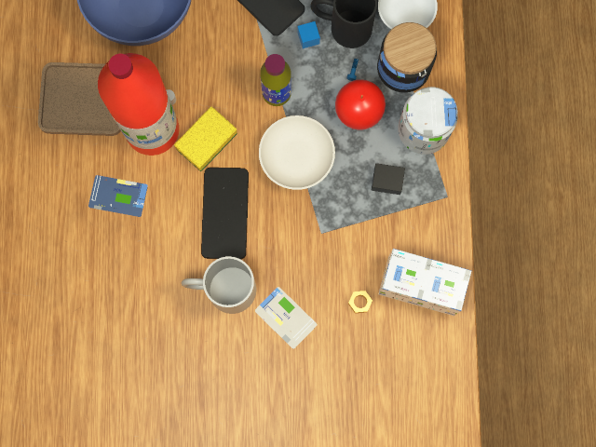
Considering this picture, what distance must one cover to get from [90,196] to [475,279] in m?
1.162

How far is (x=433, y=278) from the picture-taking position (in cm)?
155.3

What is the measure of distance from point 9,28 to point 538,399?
1.485 m

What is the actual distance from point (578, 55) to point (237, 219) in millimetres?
1335

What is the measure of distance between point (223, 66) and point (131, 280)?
0.378 m

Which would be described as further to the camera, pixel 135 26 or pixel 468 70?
pixel 468 70

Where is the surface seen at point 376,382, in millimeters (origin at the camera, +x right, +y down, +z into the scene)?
(121, 244, 1602)

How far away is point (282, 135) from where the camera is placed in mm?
1662

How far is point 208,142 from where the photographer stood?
1.642 metres

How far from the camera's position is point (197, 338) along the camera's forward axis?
161.3cm

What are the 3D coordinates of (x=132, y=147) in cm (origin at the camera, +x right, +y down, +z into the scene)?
(-26.4, -12.1, 166.0)

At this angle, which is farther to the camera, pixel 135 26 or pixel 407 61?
pixel 135 26

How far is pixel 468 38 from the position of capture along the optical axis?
8.624 ft

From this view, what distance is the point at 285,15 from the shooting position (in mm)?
1699

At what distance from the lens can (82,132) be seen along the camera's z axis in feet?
5.451

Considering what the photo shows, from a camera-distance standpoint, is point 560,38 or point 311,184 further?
point 560,38

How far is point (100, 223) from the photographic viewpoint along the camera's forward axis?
5.401 feet
